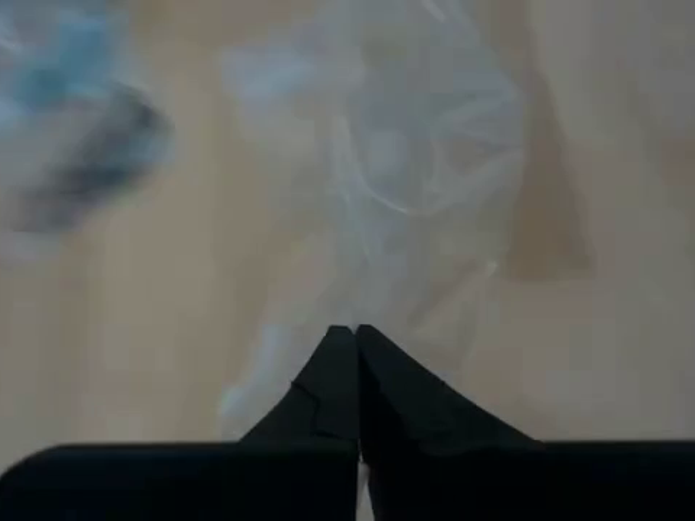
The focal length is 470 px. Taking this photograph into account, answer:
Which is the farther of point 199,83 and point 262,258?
point 199,83

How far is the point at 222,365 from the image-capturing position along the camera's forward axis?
27.2 cm

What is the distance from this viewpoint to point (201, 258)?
0.295 m

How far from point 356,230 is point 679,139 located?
174mm

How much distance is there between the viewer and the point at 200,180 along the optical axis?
0.312 meters

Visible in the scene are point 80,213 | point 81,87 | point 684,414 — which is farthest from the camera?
point 81,87

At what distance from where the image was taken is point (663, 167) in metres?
0.250

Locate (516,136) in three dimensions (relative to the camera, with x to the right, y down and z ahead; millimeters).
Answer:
(95, -70, 272)

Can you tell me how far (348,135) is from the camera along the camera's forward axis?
29.6 cm

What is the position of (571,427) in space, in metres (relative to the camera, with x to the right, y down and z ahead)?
(0.105, 0.079, 0.226)

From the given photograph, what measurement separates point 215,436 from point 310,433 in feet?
0.745

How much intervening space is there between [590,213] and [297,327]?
6.62 inches

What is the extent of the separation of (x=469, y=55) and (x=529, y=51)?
34 millimetres

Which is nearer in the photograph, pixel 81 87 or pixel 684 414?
pixel 684 414

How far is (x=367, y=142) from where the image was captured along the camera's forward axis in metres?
0.292

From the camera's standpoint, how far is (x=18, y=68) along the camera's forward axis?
38.3 centimetres

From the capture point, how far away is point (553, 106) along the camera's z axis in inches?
10.70

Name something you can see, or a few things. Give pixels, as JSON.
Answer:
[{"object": "clear plastic bag", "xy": [409, 174]}]
